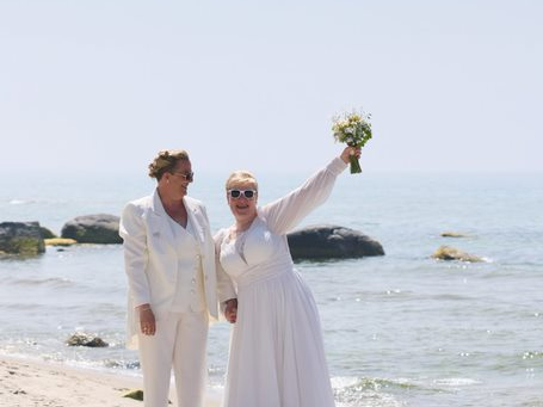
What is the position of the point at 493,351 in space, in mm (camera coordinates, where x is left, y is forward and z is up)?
(-3410, 17212, -2273)

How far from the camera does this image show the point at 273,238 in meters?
8.09

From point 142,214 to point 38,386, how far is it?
5630 mm

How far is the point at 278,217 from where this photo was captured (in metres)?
8.10

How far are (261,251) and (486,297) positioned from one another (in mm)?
17769

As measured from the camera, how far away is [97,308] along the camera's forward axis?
76.2 feet

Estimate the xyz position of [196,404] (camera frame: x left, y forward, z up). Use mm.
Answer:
(553, 8267, -1476)

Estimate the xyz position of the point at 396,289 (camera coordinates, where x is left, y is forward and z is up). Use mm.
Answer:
(-3042, 27197, -2086)

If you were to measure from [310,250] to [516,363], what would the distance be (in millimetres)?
20860

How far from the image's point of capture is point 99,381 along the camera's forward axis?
564 inches

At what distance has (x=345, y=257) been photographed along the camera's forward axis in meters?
36.9

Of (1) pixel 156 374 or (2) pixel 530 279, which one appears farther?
(2) pixel 530 279

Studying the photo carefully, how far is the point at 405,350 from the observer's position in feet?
57.1

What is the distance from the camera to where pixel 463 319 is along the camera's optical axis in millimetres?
21366

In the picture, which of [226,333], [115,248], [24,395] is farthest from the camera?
[115,248]

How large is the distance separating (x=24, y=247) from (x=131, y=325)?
30.8 meters

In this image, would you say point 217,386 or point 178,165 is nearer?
point 178,165

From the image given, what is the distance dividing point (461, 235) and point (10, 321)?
30.9m

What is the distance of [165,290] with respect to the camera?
7.98 meters

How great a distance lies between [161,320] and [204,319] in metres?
0.33

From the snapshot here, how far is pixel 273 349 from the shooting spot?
26.5 ft

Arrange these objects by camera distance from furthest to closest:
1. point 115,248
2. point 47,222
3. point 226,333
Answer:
1. point 47,222
2. point 115,248
3. point 226,333

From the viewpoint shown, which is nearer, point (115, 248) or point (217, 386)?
point (217, 386)
